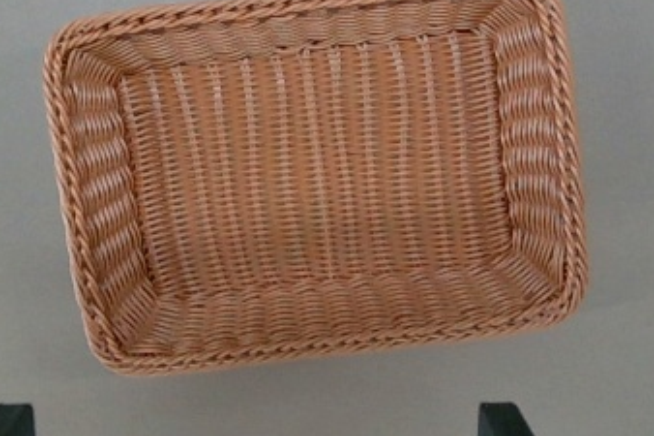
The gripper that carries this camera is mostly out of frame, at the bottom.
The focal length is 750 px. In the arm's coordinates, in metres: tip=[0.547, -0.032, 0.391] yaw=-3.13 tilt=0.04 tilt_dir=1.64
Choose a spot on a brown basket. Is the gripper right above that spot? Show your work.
Brown basket: pixel (306, 171)
Where the gripper would land: (291, 155)
Offset right in the picture ≈ 0.011 m
Offset up in the picture ≈ -0.012 m
Picture right, in the arm's axes = (cos(yaw), sin(yaw)) = (cos(-3.13), sin(-3.13)) = (-1.000, -0.012)
Picture up, in the arm's axes = (-sin(yaw), cos(yaw)) = (0.012, -1.000)
Move = offset right × picture right + offset up × picture up = 0.011 × (-1.000, -0.012) + (-0.012) × (0.012, -1.000) = (-0.011, 0.012) m
Target = tip + move = (0.547, -0.032) + (-0.011, 0.012) = (0.536, -0.020) m
Length of the move = √((-0.011)² + 0.012²) = 0.016 m
Lined up (within 0.02 m)? 0.016 < 0.02, so yes
